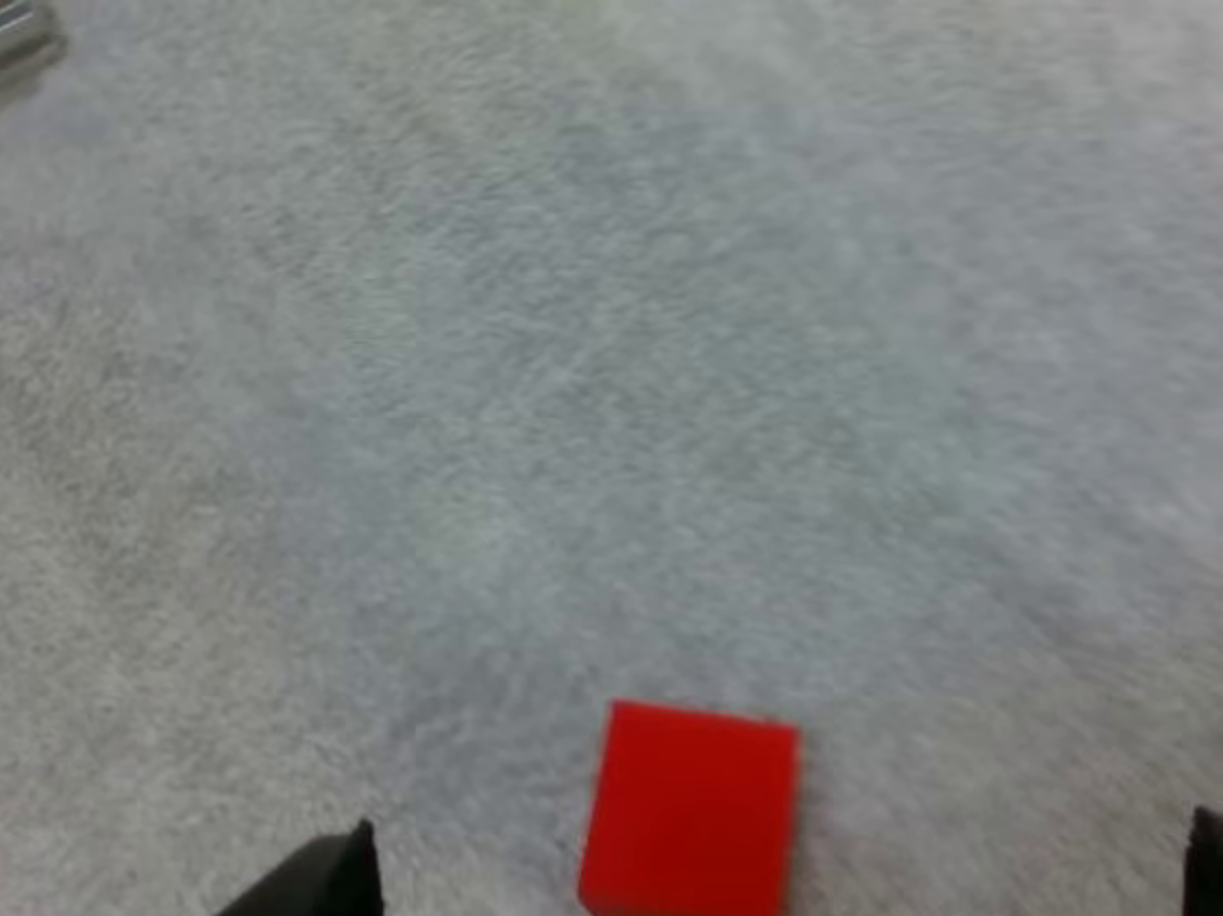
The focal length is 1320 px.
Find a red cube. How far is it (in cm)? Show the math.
Location: (686, 858)
Endpoints: (595, 808), (791, 840)
Size in pixels = √((791 − 595)² + (840 − 808)²) = 199 px
Physical size ≈ 3.9 cm
Depth = focal length × physical size ÷ size in pixels = 1320 × 3.9 ÷ 199 = 25.9 cm
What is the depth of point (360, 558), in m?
0.328
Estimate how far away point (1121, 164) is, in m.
0.364
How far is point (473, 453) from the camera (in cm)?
33.9
